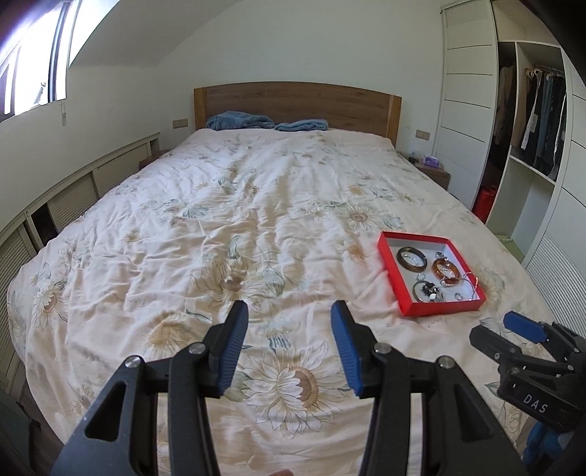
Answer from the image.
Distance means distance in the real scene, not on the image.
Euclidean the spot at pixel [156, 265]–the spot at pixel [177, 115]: 200.5 centimetres
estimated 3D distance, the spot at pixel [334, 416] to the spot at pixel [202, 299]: 26.0 centimetres
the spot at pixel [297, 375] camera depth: 24.7 centimetres
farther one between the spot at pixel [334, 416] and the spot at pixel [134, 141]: the spot at pixel [134, 141]
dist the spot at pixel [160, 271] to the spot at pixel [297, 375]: 31.6 centimetres
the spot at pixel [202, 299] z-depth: 33.8 centimetres
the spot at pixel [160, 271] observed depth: 38.5 centimetres
